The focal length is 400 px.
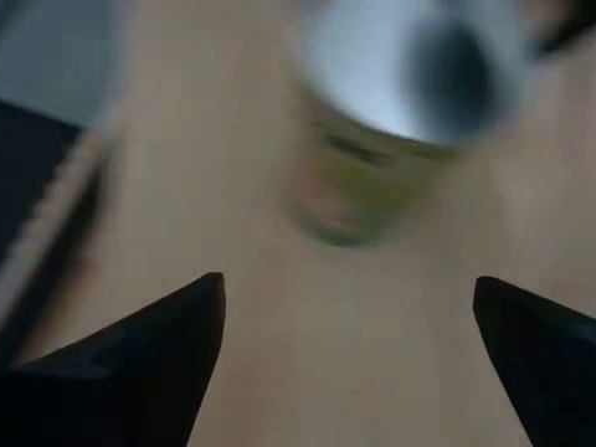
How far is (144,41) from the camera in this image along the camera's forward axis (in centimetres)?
39.6

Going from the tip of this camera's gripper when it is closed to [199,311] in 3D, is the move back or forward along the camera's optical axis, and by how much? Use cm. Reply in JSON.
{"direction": "back", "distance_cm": 2.1}

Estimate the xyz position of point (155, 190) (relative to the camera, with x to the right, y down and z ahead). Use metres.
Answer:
(-0.120, -0.028, 0.347)

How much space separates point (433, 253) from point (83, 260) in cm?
28.7

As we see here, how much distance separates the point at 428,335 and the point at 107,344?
30.1cm

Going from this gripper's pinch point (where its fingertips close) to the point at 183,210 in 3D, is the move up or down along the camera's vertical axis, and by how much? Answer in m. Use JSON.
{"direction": "up", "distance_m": 0.031}

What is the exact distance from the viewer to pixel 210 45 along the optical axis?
0.401 m

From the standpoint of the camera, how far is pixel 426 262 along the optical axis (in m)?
0.344

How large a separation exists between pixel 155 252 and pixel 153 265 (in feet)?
0.034

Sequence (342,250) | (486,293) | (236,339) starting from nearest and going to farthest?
(486,293), (236,339), (342,250)

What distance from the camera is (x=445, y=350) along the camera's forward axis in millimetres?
321

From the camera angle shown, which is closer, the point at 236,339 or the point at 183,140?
the point at 236,339

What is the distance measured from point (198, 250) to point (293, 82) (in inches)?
7.38

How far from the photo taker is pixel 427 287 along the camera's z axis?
13.27 inches

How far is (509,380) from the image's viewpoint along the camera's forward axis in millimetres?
89

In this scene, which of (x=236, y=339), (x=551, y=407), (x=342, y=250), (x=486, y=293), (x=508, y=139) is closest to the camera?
(x=551, y=407)

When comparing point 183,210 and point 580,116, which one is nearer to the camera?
point 183,210

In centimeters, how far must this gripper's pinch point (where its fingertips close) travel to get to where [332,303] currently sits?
22.4

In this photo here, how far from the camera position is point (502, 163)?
382 mm

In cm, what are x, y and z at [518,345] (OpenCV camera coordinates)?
(4.9, 2.7, 8.5)

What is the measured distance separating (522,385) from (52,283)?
32.2 cm

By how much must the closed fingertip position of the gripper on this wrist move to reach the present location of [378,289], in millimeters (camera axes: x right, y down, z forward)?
(50, 36, 225)

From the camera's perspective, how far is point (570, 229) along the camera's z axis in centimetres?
36.4

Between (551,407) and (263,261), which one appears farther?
(263,261)

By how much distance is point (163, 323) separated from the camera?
76 millimetres

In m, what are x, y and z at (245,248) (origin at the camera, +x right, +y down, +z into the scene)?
(-0.043, 0.021, 0.337)

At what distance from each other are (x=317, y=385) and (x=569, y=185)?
310mm
